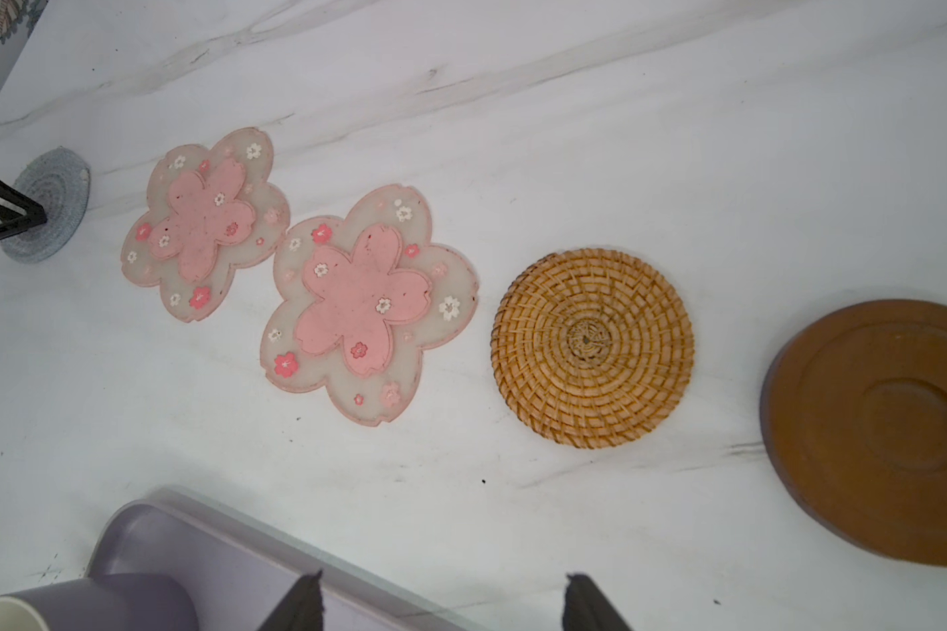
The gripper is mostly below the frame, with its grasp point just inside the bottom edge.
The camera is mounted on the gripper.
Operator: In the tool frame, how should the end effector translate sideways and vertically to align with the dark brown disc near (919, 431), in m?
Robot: 0.212 metres to the right, 0.031 metres down
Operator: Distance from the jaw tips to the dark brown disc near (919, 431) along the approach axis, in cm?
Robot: 10.4 centimetres
